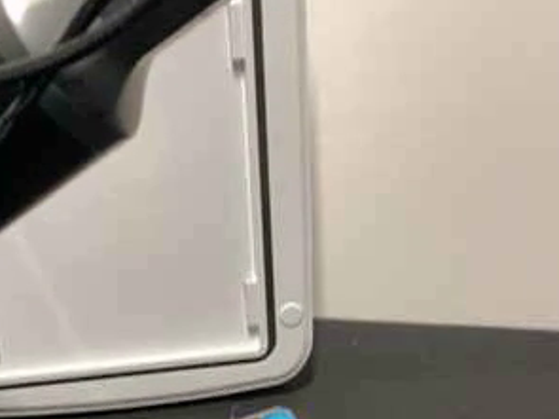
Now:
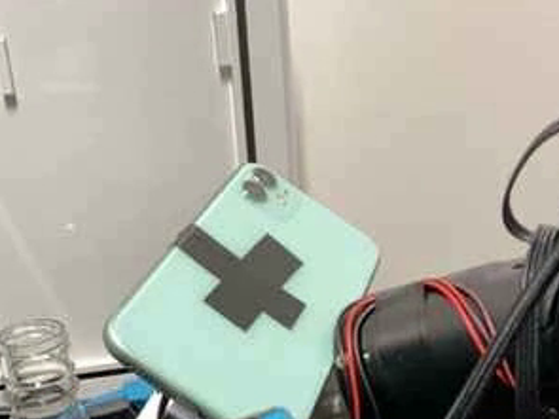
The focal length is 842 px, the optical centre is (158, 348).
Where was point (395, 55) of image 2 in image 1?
[414, 56]
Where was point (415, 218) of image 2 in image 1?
[430, 226]
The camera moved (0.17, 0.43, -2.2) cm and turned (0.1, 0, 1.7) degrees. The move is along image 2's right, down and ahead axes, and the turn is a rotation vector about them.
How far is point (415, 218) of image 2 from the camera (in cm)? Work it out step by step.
Match in image 1: (430, 226)
Lens distortion: small
With the camera's turn undone = (430, 226) rotated by (-0.1, 0, -1.7) degrees = (426, 219)
Parallax in x = 426 - 415 = 11 px
Pixels from centre = 426 - 158 = 268 px
Depth = (focal length * move right - pixels from centre * move ahead) / parallax = (842 * 0.17 - 268 * (-2.2)) / 11 = (143.14 - (-589.6)) / 11 = 732.74 / 11 = 66.6 cm
